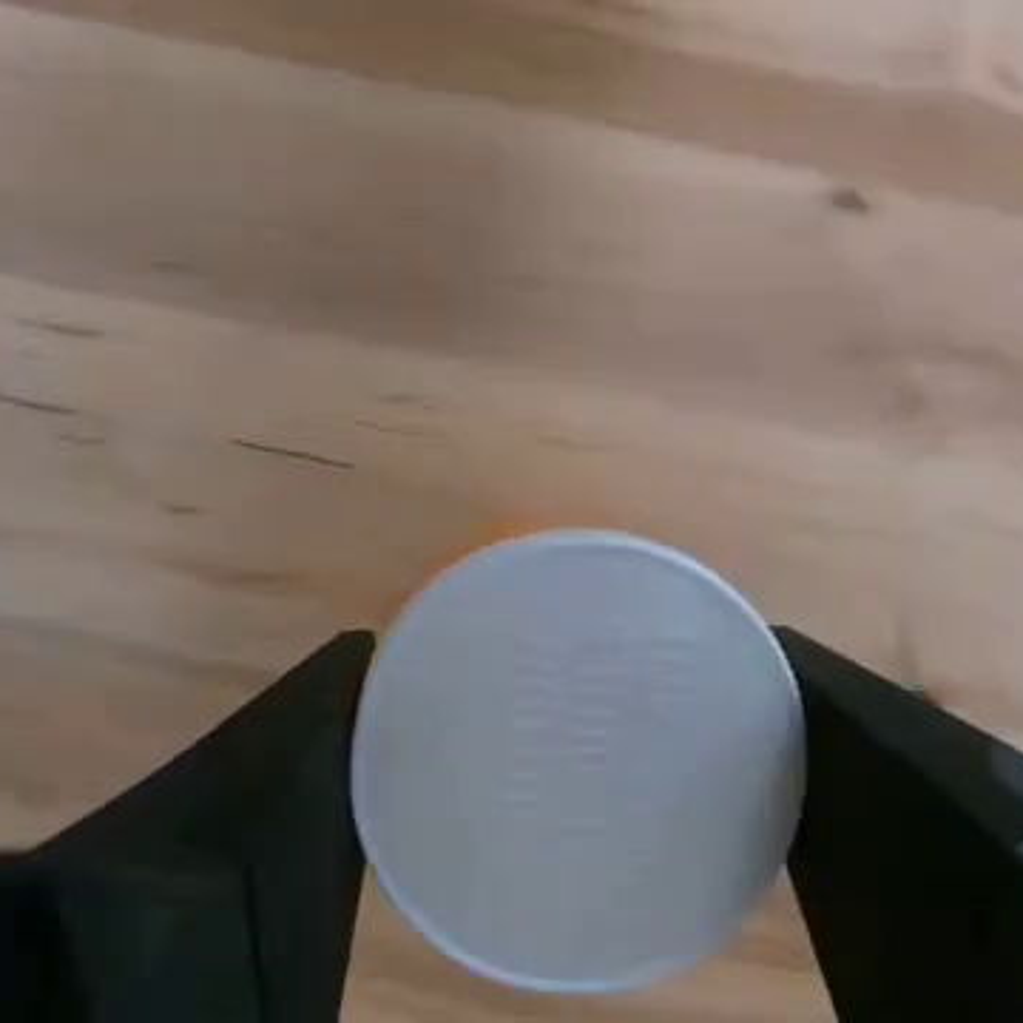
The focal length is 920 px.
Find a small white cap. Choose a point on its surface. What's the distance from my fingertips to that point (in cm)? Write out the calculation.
Where the fingertips would meet: pixel (578, 670), depth ≈ 10.9 cm
Small white cap: pixel (578, 780), depth ≈ 8.7 cm
Forward = object depth - fingertip depth = 8.7 - 10.9 = -2.2 cm
Right of the fingertips ≈ -0.2 cm
Down from the fingertips ≈ 0.7 cm
Total distance = sqrt(forward^2 + right^2 + down^2) = sqrt((-2.2)^2 + (-0.2)^2 + 0.7^2) = 2.3 cm
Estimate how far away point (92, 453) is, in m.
0.16
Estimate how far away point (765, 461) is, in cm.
16.1
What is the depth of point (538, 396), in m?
0.16
